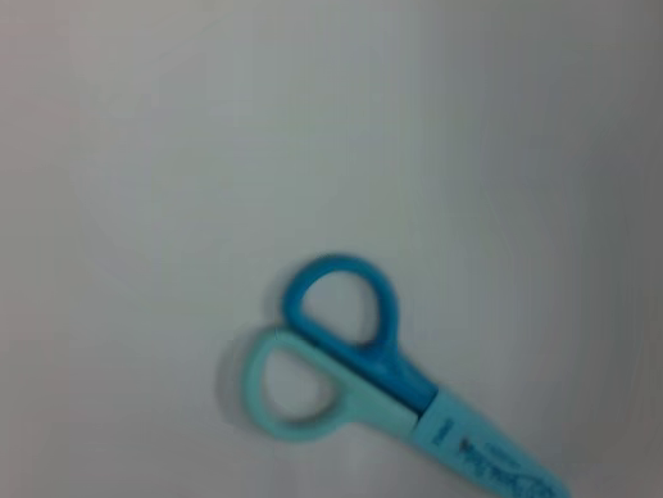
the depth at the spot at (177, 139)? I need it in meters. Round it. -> 0.19 m
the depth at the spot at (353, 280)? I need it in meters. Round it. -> 0.22 m
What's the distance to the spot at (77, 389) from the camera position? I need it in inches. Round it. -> 8 in
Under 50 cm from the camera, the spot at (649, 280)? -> yes
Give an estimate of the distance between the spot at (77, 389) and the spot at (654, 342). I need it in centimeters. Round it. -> 18 cm
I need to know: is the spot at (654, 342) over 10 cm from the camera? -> yes
